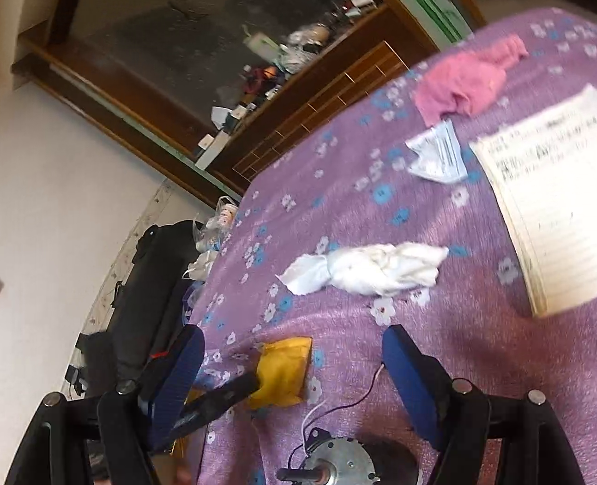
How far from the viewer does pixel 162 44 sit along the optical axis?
107.9 cm

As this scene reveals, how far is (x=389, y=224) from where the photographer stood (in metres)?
0.293

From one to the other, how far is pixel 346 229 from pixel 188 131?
1436 mm

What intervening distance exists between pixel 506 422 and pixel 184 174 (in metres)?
1.830

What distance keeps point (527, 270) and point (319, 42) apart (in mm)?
1068

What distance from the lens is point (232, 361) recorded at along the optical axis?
13.50 inches

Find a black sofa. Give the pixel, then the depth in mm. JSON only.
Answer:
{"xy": [147, 292], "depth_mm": 1268}

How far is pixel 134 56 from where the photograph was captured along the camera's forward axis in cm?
114.5

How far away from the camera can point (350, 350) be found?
0.769 ft

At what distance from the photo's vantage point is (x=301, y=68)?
938 mm

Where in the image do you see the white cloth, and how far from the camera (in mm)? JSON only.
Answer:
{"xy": [369, 269], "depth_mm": 236}

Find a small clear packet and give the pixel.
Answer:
(438, 153)

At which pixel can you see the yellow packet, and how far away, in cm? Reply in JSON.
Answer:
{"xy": [281, 375], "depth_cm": 26.3}

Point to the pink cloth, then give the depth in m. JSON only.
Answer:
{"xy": [461, 80], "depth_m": 0.279}

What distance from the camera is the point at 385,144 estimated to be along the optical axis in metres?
0.382

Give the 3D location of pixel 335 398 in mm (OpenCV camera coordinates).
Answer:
(33, 134, 218)

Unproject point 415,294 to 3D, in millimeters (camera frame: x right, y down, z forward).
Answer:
(90, 39, 204)

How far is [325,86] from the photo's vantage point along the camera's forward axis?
975 millimetres

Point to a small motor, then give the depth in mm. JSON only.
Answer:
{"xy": [341, 481], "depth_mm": 116}

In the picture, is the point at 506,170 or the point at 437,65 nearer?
the point at 506,170

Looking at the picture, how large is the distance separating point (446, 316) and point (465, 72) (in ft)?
1.052

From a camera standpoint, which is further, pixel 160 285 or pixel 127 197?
pixel 127 197

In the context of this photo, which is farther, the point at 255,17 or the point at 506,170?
the point at 255,17
